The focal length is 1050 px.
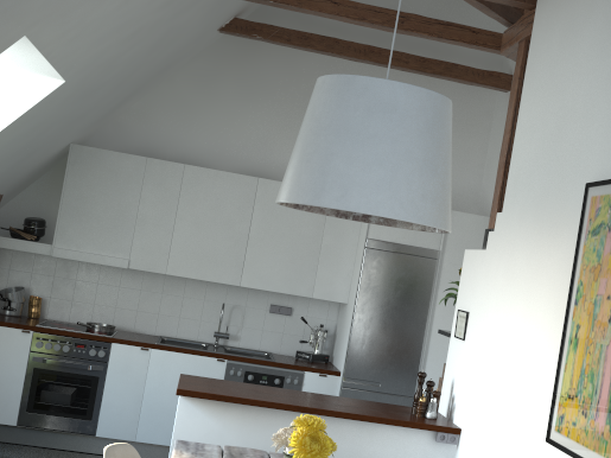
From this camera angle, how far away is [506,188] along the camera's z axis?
252 inches

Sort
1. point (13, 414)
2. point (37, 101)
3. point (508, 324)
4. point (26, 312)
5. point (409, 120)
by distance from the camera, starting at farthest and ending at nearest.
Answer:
point (26, 312) → point (13, 414) → point (37, 101) → point (508, 324) → point (409, 120)

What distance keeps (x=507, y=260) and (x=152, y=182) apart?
370cm

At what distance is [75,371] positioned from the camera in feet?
27.2

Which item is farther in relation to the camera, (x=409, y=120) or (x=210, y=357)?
(x=210, y=357)

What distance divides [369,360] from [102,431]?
2140 mm

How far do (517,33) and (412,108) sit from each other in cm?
290

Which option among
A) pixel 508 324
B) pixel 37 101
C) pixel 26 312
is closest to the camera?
pixel 508 324

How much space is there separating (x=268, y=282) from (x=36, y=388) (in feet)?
6.44

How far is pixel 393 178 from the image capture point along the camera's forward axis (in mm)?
3822

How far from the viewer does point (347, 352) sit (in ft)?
27.8

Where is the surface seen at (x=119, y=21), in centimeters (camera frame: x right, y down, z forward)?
(-106, -119, 624)

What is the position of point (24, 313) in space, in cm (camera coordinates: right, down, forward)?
(-231, 71, 900)

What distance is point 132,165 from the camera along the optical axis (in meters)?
8.63

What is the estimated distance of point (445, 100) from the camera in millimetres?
4000

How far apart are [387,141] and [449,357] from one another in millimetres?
3250

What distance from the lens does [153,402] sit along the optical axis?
8.34 meters

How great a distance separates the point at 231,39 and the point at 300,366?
113 inches

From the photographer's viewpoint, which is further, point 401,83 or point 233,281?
point 233,281

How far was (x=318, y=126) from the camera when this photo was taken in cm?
395

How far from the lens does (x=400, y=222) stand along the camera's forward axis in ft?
14.5

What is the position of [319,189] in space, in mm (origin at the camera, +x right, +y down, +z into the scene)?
(54, -145, 3858)
